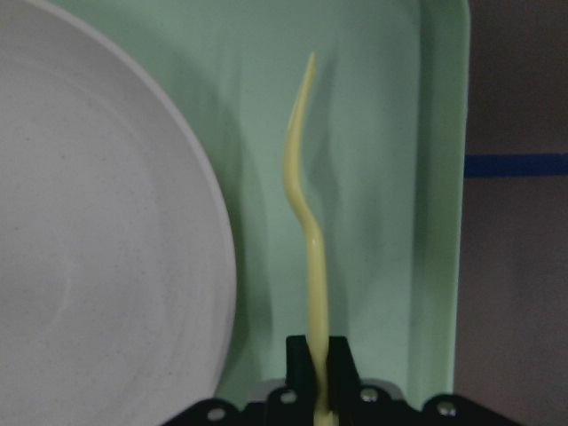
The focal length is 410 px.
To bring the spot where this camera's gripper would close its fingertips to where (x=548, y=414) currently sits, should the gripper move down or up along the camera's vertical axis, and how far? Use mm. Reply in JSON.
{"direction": "down", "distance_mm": 36}

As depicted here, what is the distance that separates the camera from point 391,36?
0.17 metres

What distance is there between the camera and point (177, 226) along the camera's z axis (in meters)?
0.16

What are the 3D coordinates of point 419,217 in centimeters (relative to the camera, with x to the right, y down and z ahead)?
(5.8, 0.1, 17.7)

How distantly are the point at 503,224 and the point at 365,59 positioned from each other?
0.09 metres

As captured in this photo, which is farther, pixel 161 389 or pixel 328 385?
pixel 161 389

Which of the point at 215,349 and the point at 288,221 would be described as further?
the point at 288,221

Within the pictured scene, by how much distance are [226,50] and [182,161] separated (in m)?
0.05

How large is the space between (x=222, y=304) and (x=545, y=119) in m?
0.16

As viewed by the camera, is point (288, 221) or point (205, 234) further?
point (288, 221)

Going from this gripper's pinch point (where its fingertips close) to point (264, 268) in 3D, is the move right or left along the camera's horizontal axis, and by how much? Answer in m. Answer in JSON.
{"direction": "left", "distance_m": 0.021}

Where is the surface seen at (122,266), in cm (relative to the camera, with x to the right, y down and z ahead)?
(-6.4, 2.0, 16.1)

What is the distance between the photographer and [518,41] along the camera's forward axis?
178mm

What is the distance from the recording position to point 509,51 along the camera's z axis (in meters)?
0.18

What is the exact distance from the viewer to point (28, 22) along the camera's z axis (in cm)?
13.3

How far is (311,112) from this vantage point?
0.17 metres

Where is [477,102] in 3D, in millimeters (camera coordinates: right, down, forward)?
(83, -49, 178)

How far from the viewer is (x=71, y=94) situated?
0.488 feet

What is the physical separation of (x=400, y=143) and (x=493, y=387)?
0.12 meters

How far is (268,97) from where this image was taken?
0.546ft

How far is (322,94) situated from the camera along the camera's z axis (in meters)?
0.17

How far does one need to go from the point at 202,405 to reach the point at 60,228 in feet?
0.31

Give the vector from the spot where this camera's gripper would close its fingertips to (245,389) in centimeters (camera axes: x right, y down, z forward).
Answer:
(-2.9, 1.6, 1.2)

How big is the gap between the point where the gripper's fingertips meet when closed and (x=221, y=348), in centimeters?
3.9
